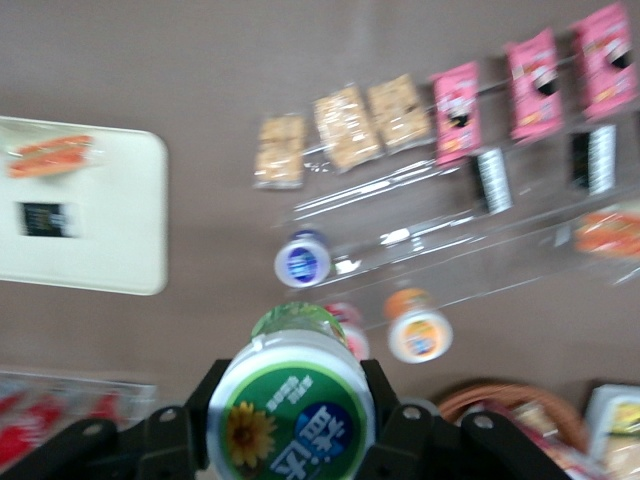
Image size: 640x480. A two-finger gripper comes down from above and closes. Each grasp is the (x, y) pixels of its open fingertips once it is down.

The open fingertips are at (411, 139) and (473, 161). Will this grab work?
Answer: No

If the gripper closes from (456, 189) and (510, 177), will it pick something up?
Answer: Yes

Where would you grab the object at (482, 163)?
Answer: [[459, 180], [506, 172]]

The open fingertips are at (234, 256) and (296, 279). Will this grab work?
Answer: No

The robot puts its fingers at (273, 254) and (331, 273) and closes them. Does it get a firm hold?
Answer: Yes

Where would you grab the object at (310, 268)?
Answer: [[273, 247], [336, 268]]

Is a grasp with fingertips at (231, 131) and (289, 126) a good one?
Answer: No

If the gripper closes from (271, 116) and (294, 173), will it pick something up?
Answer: No

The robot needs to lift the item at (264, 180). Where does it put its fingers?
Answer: [[254, 153], [312, 145]]

